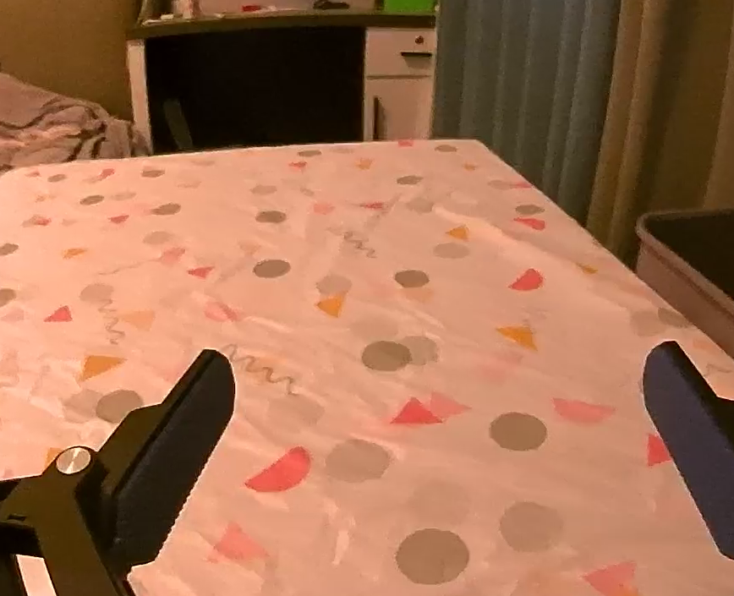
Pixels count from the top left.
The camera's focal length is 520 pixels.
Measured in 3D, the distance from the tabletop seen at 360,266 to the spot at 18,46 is 71.9 inches.
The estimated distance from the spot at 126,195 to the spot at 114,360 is 12.6 inches.
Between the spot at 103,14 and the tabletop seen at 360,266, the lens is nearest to the tabletop seen at 360,266.
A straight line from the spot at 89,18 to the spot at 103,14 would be 2.3 inches long.
